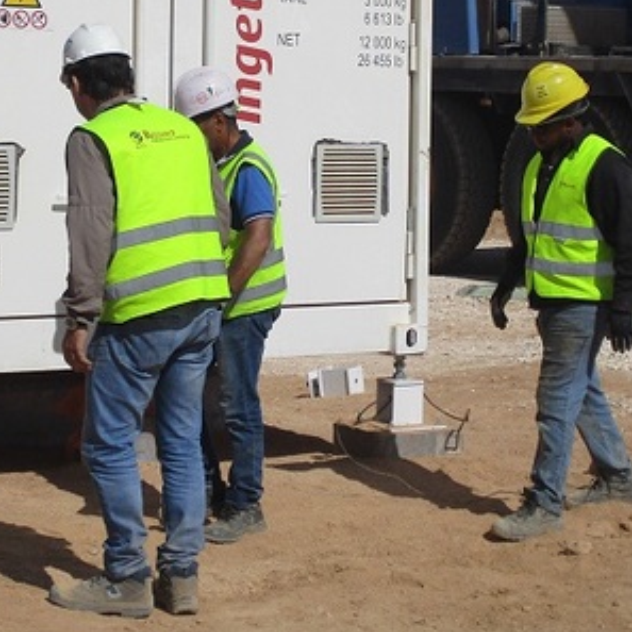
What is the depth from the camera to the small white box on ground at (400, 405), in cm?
920.3
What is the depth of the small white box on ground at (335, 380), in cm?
907.8
